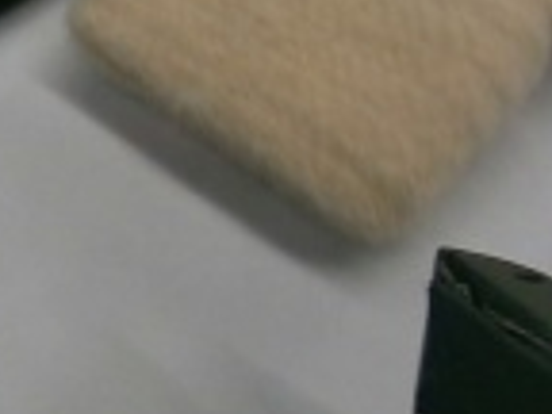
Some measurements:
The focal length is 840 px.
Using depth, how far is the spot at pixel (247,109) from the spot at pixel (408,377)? About 4.9 cm
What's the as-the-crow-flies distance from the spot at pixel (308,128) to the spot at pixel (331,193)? About 1.1 cm
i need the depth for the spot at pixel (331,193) About 13.5 cm
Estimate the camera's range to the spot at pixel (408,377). About 13.6 cm
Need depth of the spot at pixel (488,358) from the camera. About 8.8 cm
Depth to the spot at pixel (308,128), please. About 13.7 cm
